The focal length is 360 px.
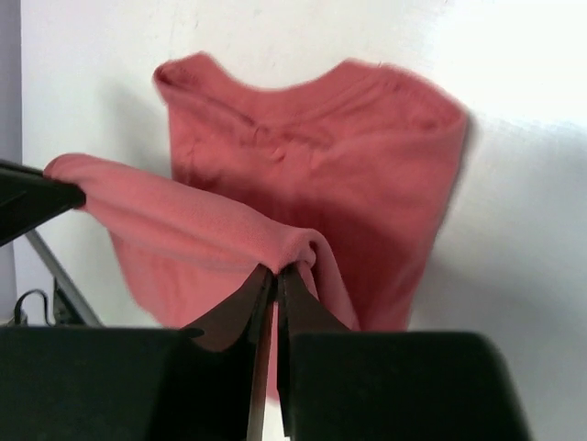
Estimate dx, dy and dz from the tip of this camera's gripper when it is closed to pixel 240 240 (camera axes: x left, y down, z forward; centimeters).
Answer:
(1.6, -1.1, 0.2)

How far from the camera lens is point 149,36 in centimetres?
33.6

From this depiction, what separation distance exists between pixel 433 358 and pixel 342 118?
0.21 metres

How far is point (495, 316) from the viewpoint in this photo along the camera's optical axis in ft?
0.63

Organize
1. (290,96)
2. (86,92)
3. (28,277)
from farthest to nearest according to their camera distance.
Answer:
1. (28,277)
2. (86,92)
3. (290,96)

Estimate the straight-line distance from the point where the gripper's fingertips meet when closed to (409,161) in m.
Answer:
0.10

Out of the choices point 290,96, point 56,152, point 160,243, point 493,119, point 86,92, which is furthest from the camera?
point 56,152

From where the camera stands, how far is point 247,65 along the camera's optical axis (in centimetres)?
26.9

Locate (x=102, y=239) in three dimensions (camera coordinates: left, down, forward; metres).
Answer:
(0.258, 0.018, 0.480)

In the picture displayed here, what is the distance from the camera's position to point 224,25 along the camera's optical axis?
275mm

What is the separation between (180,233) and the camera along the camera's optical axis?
0.20 metres

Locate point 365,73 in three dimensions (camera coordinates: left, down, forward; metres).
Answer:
(-0.042, -0.090, 0.210)

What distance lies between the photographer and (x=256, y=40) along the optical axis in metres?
0.26

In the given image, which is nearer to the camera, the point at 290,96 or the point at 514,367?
the point at 514,367

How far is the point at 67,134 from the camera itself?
0.49 meters

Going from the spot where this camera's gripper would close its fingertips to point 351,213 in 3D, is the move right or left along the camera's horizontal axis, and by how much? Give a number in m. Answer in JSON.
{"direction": "right", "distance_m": 0.042}

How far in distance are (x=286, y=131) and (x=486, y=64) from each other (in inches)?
4.93

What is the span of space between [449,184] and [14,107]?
2.331 feet

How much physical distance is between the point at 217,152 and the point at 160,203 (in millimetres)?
109

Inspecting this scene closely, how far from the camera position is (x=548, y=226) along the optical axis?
171 mm

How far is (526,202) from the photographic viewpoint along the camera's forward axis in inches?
6.88

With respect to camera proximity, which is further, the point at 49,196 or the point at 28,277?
the point at 28,277

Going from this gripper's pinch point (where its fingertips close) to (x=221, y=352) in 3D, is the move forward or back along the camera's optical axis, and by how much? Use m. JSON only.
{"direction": "back", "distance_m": 0.107}

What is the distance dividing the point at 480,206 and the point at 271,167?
140 mm

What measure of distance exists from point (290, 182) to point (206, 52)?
0.14 metres

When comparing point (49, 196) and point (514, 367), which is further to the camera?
point (49, 196)

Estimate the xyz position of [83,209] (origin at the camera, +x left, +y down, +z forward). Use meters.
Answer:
(0.163, -0.013, 0.276)
